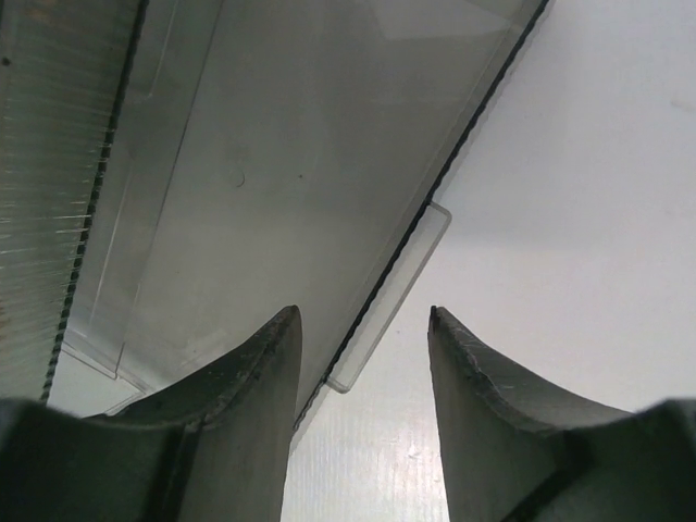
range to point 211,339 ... 0.23 m
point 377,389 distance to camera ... 0.21 m
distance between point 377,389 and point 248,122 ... 0.13 m
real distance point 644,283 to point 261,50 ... 0.18 m
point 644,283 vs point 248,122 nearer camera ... point 644,283
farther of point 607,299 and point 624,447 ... point 607,299
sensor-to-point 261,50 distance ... 0.20 m
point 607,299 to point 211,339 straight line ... 0.17 m
